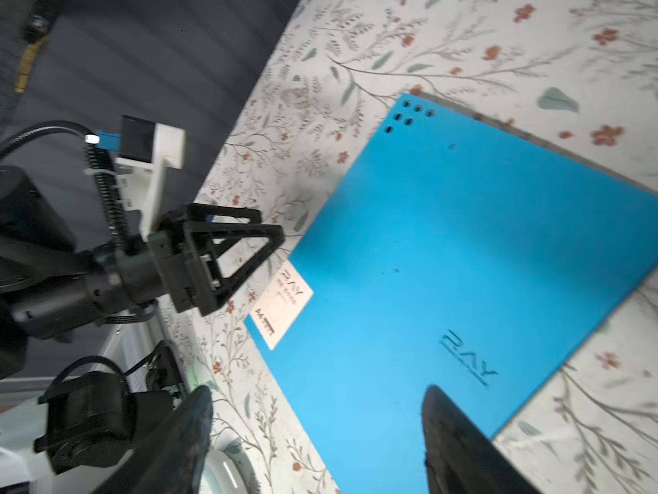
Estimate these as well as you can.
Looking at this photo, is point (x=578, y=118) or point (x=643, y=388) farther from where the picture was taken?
point (x=578, y=118)
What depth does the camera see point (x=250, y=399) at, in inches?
13.8 inches
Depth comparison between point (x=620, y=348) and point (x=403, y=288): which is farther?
point (x=403, y=288)
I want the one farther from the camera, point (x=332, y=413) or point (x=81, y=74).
point (x=81, y=74)
